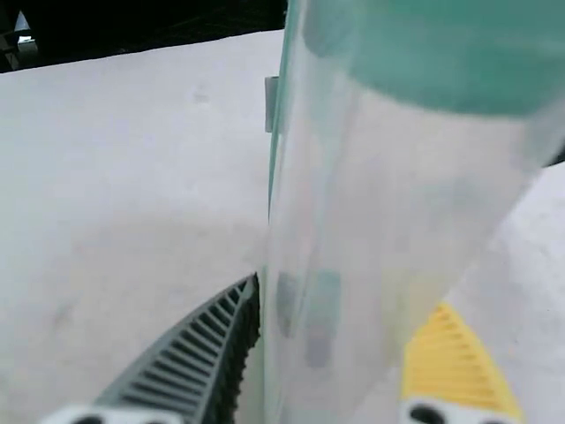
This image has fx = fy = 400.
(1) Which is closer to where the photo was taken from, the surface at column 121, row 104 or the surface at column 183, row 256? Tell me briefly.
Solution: The nearer one is the surface at column 183, row 256.
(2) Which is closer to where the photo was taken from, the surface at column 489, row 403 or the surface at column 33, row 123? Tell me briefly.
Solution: The nearer one is the surface at column 489, row 403.
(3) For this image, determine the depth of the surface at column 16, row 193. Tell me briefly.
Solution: Looks like 30.2 cm.
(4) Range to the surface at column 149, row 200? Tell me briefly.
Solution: 30.2 cm.
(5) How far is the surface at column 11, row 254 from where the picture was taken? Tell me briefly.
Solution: Depth: 26.7 cm.
